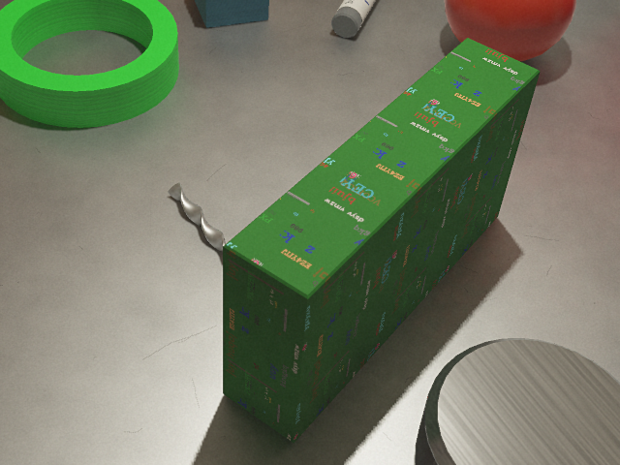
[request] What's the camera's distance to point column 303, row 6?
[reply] about 60.0 cm
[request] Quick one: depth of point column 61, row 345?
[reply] about 40.9 cm
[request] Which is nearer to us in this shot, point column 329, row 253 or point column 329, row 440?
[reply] point column 329, row 253
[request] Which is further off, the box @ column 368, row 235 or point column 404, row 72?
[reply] point column 404, row 72
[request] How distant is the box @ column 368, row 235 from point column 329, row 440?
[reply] about 9.5 cm
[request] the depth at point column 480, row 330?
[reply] about 42.9 cm
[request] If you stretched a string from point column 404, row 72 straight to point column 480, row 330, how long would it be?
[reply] about 19.0 cm
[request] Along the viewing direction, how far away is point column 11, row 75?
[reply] about 49.6 cm
